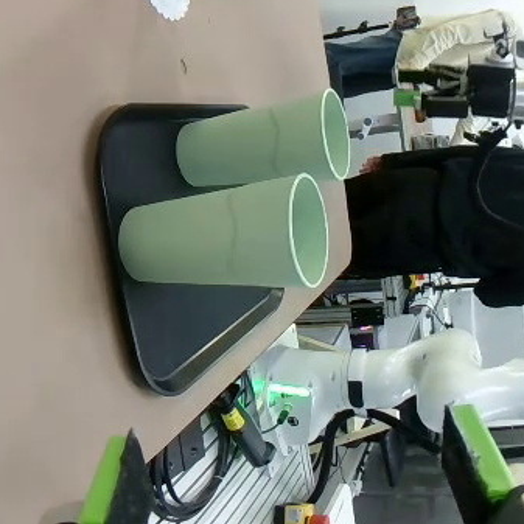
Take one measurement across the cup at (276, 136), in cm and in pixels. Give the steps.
True size ≈ 16.4 cm
Edges: (177, 142), (348, 133)
Size in pixels = √((348 - 177)² + (142 - 133)²) = 171 px
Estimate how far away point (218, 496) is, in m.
0.783
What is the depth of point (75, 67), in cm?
41.4
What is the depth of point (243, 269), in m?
0.399
